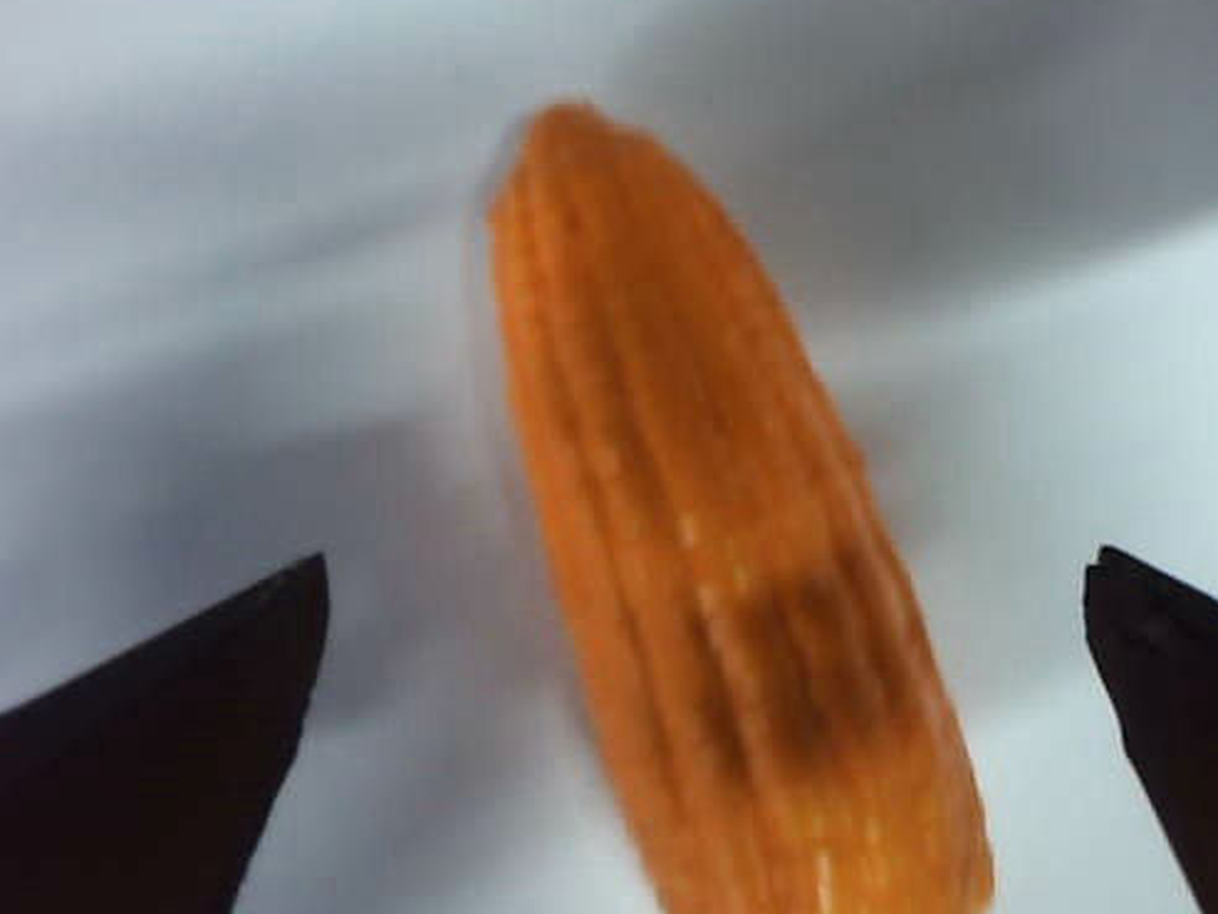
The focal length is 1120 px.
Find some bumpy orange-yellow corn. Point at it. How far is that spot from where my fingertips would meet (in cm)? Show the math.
Where the fingertips would meet: at (711, 590), depth ≈ 13.3 cm
Bumpy orange-yellow corn: at (783, 751), depth ≈ 13.9 cm
Forward = object depth − fingertip depth = 13.9 − 13.3 = 0.6 cm
Right of the fingertips ≈ 0.9 cm
Down from the fingertips ≈ 2.1 cm
Total distance = √(forward² + right² + down²) = √(0.6² + 0.9² + 2.1²) = 2.4 cm
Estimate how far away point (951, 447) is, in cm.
20.2
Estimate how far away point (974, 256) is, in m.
0.207
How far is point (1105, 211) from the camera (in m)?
0.211
